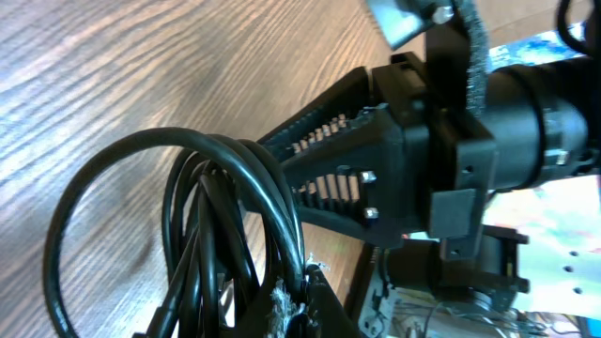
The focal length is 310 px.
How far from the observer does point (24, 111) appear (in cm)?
17.5

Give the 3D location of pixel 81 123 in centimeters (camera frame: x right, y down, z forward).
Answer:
(-14.1, -3.0, 19.4)

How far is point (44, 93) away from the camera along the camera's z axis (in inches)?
7.16

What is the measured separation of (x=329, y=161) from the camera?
4.96 inches

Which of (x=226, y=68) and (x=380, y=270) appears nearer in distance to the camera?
(x=226, y=68)

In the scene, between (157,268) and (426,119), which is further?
(157,268)

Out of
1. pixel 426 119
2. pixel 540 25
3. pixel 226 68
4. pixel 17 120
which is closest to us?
pixel 426 119

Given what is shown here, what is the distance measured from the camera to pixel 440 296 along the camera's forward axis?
1.025 feet

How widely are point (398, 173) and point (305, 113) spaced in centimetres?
6.7

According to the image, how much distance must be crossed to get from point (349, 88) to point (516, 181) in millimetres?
90

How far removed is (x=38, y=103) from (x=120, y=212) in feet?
0.265

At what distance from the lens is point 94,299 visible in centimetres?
19.0

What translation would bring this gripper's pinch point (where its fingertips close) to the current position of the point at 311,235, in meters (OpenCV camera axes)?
(0.012, 0.039, 0.247)

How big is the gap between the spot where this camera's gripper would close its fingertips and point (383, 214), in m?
0.057

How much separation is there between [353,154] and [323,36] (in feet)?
1.067

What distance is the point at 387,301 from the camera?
0.377 m

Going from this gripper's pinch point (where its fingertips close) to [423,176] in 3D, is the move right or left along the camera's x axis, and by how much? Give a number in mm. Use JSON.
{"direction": "right", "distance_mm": 50}

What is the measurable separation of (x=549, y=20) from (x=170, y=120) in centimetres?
75.8

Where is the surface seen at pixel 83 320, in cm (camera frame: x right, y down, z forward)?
(-13.4, 9.2, 18.5)

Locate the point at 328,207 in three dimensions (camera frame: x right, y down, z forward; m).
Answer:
(0.013, 0.018, 0.147)

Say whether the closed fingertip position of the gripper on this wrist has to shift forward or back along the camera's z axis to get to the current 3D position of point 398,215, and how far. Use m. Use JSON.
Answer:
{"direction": "forward", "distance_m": 0.038}

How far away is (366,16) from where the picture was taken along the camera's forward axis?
0.492 m

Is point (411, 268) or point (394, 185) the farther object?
point (411, 268)

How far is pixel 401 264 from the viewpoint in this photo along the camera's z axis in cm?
35.9

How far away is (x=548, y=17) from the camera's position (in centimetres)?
60.8

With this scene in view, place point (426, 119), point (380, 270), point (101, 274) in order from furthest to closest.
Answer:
point (380, 270)
point (101, 274)
point (426, 119)

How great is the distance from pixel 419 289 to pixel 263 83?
0.288m
